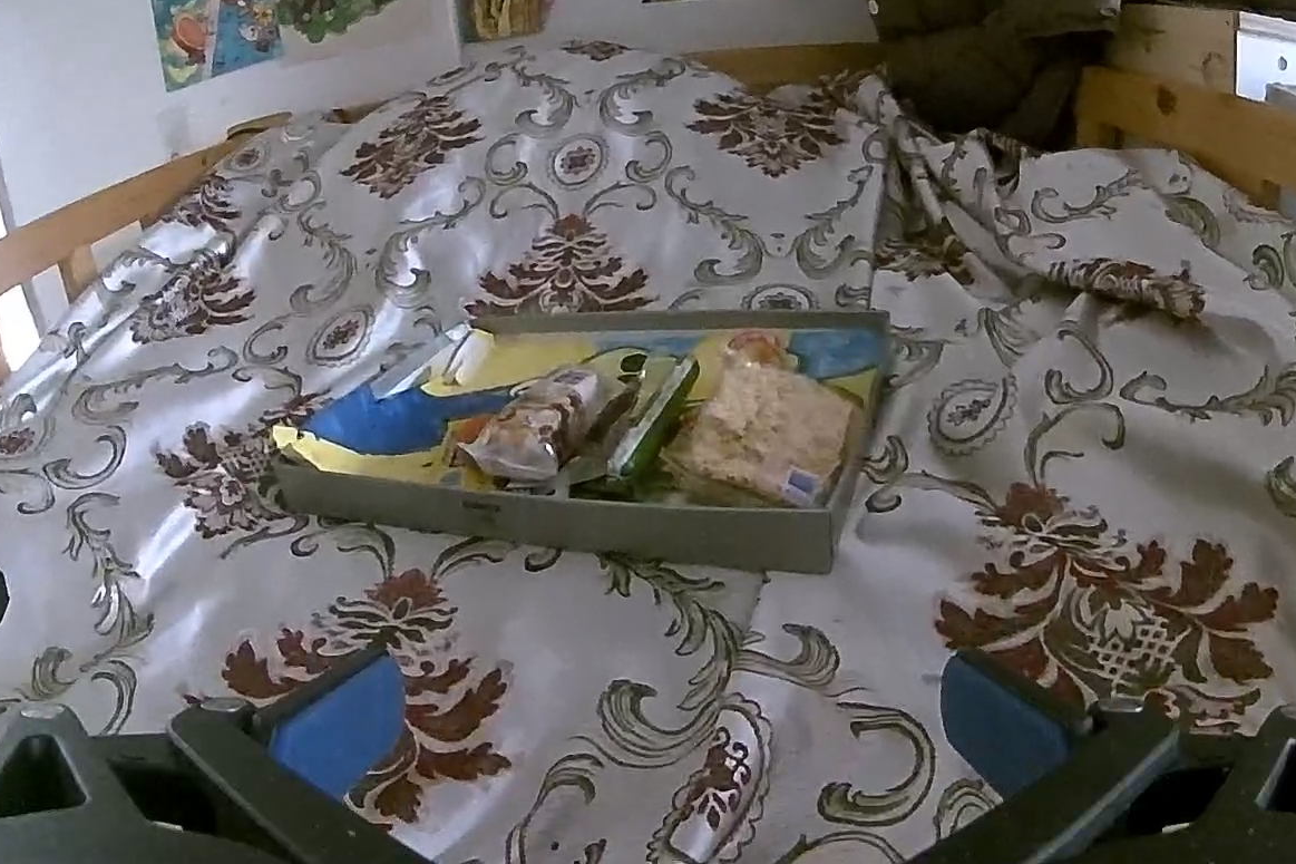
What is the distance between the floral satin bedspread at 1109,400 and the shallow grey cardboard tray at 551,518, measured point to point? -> 31.5 cm
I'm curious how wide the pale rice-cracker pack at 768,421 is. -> 7.7 cm
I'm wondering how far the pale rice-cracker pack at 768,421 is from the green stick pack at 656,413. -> 6.4 cm
